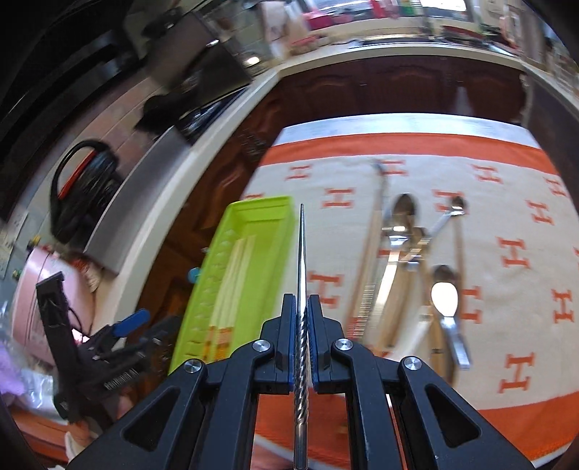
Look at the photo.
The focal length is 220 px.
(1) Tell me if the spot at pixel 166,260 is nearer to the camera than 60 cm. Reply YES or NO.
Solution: YES.
